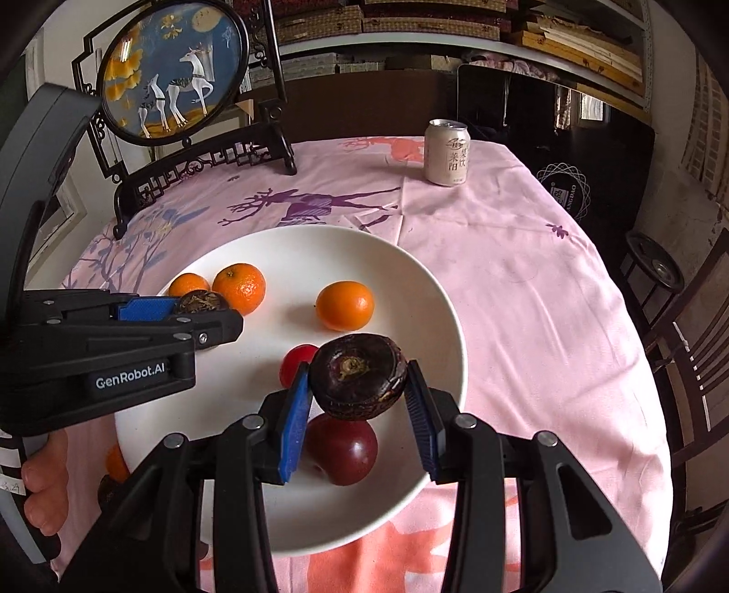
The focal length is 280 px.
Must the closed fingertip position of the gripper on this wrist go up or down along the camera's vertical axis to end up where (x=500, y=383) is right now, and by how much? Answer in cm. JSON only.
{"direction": "down", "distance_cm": 2.1}

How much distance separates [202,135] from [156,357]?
139.8cm

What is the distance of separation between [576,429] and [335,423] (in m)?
0.158

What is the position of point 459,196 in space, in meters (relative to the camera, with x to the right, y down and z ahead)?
(0.127, -0.128, 0.326)

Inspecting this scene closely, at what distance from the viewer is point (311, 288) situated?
0.234 metres

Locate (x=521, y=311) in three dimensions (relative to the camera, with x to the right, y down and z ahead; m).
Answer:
(0.133, 0.011, 0.204)

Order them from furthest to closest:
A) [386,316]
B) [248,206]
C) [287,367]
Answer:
1. [248,206]
2. [386,316]
3. [287,367]

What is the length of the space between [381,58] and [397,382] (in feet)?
4.420

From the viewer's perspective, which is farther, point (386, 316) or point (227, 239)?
point (227, 239)

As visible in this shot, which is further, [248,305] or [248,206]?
[248,206]

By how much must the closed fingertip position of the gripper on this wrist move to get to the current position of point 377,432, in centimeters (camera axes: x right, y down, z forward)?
(0.9, 4.2, 2.2)

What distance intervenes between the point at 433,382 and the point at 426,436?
82 millimetres

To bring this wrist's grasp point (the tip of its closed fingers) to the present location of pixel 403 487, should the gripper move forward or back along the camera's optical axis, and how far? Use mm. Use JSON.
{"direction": "back", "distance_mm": 20}

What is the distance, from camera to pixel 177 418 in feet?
0.520

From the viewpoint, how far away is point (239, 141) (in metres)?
0.427

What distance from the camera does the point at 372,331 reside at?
20.0 cm

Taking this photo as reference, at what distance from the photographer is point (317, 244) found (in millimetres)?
248

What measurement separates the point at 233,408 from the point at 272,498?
67 millimetres

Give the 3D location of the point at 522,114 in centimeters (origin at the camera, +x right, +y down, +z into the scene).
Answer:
(149.1, -167.9, 184.5)

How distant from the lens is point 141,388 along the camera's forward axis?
0.215 ft

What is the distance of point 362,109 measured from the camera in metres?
0.908

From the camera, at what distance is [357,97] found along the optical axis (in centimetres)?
87.8

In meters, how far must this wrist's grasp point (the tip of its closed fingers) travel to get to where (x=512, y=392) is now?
0.107

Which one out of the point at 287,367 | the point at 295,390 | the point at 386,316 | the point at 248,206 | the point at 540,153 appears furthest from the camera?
the point at 540,153

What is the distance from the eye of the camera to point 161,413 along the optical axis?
0.157 meters

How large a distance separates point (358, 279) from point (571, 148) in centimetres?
231.8
